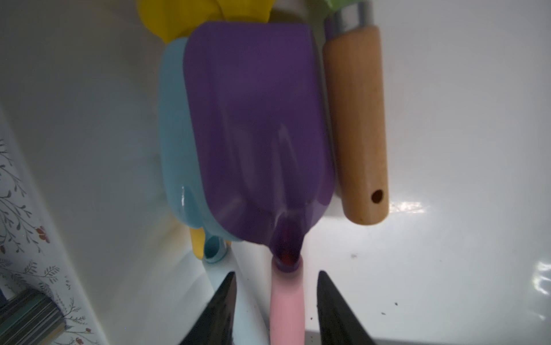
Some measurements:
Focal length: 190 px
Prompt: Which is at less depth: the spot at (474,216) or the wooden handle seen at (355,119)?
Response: It looks like the wooden handle seen at (355,119) is nearer.

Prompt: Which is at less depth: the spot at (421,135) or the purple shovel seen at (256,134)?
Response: It looks like the purple shovel seen at (256,134) is nearer.

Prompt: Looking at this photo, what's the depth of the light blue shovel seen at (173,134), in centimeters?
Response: Looks like 9.3 centimeters.

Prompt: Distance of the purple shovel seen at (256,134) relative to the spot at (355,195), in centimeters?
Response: Just about 5.1 centimeters.

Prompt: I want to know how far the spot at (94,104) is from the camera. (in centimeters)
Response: The camera is 8.6 centimeters from the spot at (94,104).

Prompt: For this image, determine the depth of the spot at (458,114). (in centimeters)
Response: Depth: 9.2 centimeters.

